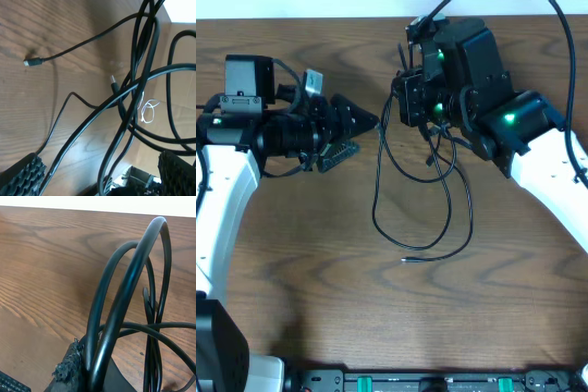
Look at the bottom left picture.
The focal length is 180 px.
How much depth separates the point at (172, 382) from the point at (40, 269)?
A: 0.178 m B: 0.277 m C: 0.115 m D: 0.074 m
A

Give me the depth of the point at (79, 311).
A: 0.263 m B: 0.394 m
B

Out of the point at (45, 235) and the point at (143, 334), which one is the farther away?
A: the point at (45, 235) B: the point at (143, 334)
A

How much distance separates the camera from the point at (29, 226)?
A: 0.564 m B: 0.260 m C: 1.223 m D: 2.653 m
A

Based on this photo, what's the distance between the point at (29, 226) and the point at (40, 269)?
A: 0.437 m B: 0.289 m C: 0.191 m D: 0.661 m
C

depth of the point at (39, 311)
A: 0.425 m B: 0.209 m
A

